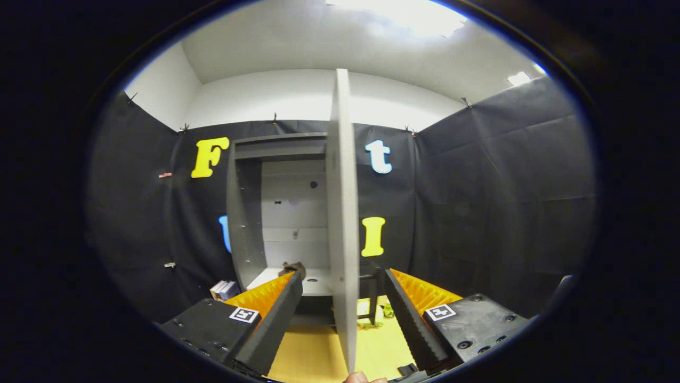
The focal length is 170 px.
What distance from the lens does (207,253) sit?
80.1cm

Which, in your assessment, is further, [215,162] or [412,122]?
[412,122]

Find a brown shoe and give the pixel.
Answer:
(293, 267)

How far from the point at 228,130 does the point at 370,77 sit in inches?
52.30

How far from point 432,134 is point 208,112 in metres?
1.77

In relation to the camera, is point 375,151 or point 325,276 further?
point 375,151

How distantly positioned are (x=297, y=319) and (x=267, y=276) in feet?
0.88

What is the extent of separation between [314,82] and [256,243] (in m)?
1.41

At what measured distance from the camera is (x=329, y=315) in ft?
1.92

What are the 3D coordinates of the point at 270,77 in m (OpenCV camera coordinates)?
(-0.606, -1.156, 1.121)

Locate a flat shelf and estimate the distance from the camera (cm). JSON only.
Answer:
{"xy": [313, 282], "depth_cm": 62.3}

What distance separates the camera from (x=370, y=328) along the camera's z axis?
19.68 inches

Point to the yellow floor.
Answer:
[313, 354]

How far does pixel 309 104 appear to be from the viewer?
3.735 feet

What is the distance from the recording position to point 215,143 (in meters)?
0.94

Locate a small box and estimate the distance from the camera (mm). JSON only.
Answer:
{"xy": [225, 290], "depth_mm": 563}

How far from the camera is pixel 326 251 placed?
81.5 cm

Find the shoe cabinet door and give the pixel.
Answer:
[341, 213]

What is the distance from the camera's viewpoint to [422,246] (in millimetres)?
1109

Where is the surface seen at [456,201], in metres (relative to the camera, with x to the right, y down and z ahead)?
(0.707, 0.061, 0.893)

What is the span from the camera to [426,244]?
1.10 metres

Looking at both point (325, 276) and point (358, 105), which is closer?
point (325, 276)
